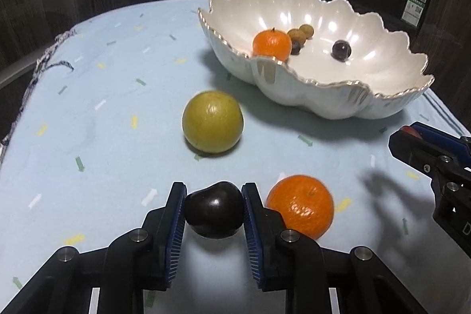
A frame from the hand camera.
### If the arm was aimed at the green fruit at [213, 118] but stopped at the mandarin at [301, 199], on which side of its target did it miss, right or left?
Right

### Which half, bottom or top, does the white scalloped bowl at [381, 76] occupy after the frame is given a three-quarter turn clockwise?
Top

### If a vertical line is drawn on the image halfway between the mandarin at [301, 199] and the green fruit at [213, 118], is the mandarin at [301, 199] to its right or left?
Right

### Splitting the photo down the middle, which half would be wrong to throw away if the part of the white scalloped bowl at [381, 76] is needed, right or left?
Right

